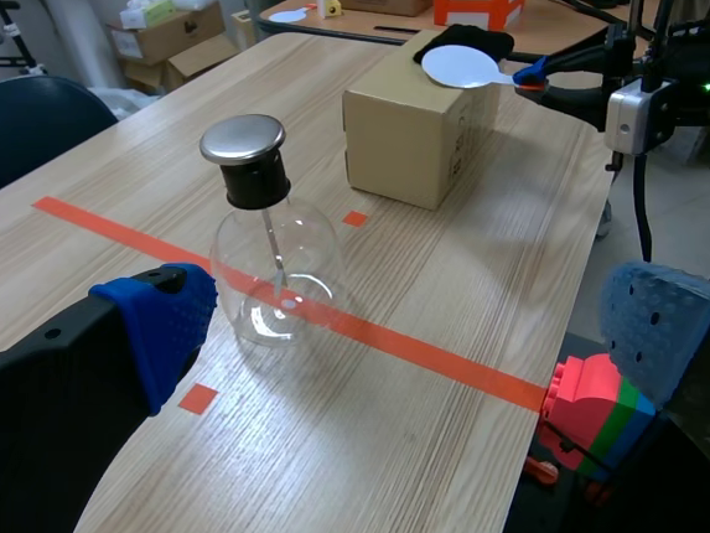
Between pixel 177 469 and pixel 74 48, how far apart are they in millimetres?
2405

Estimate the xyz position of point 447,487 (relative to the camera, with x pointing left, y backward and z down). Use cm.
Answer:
(-5.4, -28.1, 12.9)

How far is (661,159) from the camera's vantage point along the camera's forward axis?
169.9 cm

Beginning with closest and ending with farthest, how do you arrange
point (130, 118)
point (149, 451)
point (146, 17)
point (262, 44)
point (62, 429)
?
point (62, 429)
point (149, 451)
point (130, 118)
point (262, 44)
point (146, 17)

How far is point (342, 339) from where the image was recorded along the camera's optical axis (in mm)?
365

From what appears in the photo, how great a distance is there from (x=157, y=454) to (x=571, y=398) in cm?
25.7

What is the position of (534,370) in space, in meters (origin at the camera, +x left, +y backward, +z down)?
(-0.124, -0.332, 0.072)

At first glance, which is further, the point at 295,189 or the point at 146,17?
the point at 146,17

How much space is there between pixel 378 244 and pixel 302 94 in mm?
333

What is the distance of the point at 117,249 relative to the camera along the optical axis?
45.7 cm

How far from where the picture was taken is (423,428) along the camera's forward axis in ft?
1.013

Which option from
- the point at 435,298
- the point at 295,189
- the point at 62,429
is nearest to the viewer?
the point at 62,429

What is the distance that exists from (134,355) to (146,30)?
2.301 metres

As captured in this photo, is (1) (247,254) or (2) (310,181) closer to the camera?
(1) (247,254)

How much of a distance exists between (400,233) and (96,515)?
0.306 meters

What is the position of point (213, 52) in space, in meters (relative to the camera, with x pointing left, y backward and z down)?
(0.640, -2.212, -0.972)

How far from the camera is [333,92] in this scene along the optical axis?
0.672 m

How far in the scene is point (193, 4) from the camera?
216.2cm

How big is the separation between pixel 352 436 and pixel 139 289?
0.247 meters

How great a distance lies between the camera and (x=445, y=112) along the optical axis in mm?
395

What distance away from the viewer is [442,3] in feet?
2.617

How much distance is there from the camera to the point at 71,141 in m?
0.620

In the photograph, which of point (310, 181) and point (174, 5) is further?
point (174, 5)
